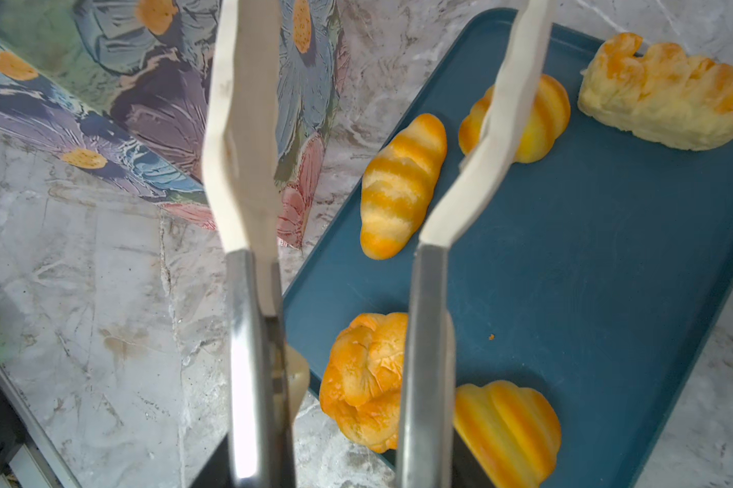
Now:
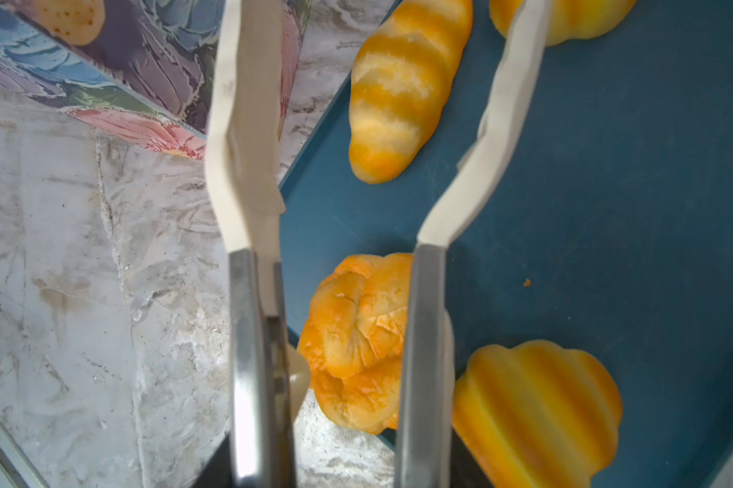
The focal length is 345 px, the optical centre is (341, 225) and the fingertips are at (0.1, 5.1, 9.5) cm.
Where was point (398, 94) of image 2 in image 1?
[395, 199]
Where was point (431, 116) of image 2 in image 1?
[418, 214]
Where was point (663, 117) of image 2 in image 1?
[581, 217]
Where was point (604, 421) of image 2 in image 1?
[544, 439]
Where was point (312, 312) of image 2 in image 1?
[333, 356]
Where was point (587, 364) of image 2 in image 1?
[535, 399]
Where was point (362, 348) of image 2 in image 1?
[370, 383]
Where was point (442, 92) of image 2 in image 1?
[426, 198]
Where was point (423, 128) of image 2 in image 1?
[413, 223]
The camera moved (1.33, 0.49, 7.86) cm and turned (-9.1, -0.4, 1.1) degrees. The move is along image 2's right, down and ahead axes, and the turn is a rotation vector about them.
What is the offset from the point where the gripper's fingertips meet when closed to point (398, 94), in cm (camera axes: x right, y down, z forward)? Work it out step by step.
In image 1: (395, 199)
Lens distortion: small, but non-square pixels can throw off triangulation
Depth by eye ≈ 19.6 cm
Right of the camera ≈ 3.2 cm
Down from the camera ≈ -7.0 cm
Offset = (right, down, depth) - fingertips = (3.2, -7.0, 19.6) - (0.1, 5.1, 9.5) = (3.1, -12.1, 10.1) cm
Between the fingers? no
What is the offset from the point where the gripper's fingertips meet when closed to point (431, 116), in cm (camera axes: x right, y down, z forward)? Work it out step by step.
In image 1: (418, 214)
Lens distortion: small, but non-square pixels can throw off triangulation
Depth by eye ≈ 20.4 cm
Right of the camera ≈ 5.3 cm
Down from the camera ≈ -6.0 cm
Offset = (right, down, depth) - fingertips = (5.3, -6.0, 20.4) - (0.1, 5.1, 9.5) = (5.2, -11.1, 10.9) cm
Between the fingers? no
